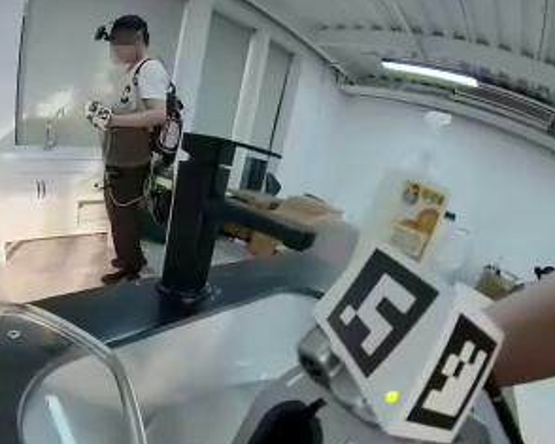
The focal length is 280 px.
The image puts the point at x=74, y=80 at a depth of 7 ft.
Along the camera's viewing axis, the point at x=50, y=140 is 6 ft out.
The depth at the point at x=72, y=250 is 6 ft.
